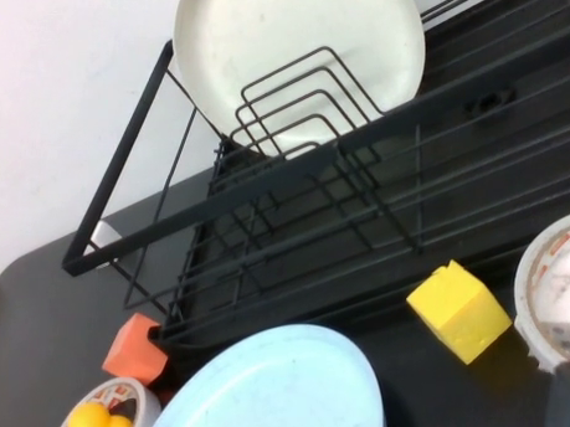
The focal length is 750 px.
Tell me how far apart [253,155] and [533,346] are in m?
0.40

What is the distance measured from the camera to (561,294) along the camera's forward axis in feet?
1.25

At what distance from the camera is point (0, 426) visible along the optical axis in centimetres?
65.8

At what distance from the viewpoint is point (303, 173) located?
43.2cm

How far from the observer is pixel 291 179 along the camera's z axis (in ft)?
1.44

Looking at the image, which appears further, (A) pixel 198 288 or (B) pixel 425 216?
(A) pixel 198 288

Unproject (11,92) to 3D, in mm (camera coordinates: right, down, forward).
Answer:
(-286, -127, 804)

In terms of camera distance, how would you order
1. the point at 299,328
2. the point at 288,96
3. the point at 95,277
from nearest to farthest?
the point at 299,328 < the point at 288,96 < the point at 95,277

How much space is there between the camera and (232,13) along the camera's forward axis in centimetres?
58.3

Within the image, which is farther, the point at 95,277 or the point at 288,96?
the point at 95,277

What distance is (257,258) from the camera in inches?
23.66

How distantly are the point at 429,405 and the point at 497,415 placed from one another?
4.2 cm

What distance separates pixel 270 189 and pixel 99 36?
37.9 centimetres

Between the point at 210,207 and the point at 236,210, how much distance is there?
206 millimetres

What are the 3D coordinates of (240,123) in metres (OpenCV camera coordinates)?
(-0.037, -0.075, 0.629)

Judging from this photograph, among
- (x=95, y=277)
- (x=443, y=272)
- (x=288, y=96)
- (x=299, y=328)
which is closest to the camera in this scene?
(x=443, y=272)

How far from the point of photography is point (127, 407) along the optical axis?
1.883 ft

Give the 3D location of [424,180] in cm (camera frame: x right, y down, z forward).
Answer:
(10.3, -2.4, 55.3)

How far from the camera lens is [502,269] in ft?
1.50

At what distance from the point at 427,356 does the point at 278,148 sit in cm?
24.6

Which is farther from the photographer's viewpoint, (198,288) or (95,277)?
(95,277)

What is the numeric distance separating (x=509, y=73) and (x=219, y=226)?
13.87 inches

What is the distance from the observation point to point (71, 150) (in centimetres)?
85.0
